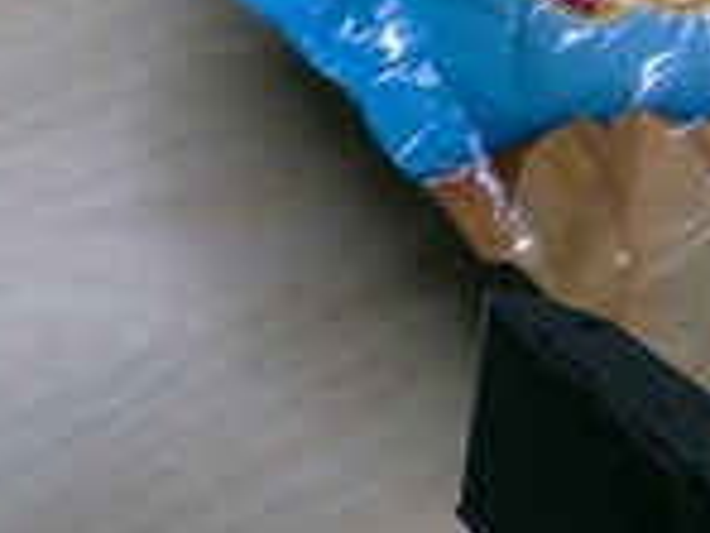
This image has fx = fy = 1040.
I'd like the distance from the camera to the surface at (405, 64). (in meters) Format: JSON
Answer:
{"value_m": 0.172}
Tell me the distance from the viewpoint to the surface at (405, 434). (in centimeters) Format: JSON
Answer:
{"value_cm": 19.3}
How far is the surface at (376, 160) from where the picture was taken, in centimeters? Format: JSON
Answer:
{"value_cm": 22.1}
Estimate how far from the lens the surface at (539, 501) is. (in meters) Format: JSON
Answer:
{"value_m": 0.095}
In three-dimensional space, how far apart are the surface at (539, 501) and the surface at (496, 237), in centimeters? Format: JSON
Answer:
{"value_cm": 7.3}
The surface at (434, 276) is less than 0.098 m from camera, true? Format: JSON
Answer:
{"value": false}
